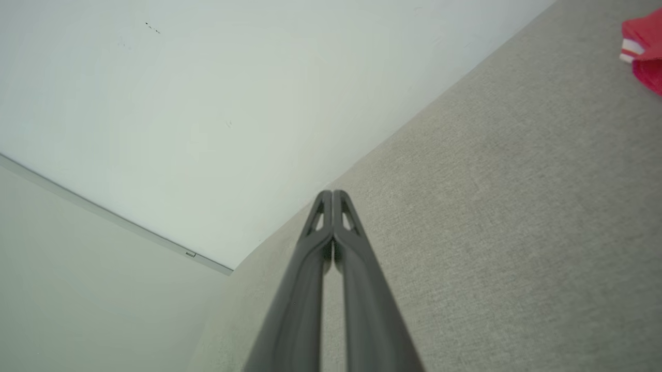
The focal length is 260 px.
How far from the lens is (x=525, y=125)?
233 millimetres

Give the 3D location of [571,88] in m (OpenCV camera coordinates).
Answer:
(0.219, -0.084, 0.218)

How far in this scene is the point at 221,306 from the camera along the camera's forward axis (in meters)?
0.639

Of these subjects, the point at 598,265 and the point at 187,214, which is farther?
the point at 187,214

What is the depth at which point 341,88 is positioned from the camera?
595 mm

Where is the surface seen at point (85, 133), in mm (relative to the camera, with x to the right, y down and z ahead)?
(-746, -148, 739)

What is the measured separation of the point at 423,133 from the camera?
37.0 cm

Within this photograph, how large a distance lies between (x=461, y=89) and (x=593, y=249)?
0.930 ft

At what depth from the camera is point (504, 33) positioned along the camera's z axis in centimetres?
49.6

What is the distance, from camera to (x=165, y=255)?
3.323 ft

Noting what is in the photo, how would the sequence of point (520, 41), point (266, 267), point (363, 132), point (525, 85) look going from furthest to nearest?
1. point (363, 132)
2. point (266, 267)
3. point (520, 41)
4. point (525, 85)

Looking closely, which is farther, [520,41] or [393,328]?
[520,41]

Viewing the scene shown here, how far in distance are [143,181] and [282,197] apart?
19.05 inches

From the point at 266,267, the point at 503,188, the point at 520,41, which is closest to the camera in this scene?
the point at 503,188

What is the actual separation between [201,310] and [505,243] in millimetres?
1129

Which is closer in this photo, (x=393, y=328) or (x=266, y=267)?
(x=393, y=328)

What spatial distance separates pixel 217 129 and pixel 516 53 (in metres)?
0.668

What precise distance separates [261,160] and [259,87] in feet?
0.704

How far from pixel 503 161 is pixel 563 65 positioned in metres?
0.124

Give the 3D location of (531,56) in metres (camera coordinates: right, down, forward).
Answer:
(0.240, -0.148, 0.287)

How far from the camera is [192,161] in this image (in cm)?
76.9

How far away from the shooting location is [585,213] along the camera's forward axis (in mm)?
158

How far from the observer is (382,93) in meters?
0.593
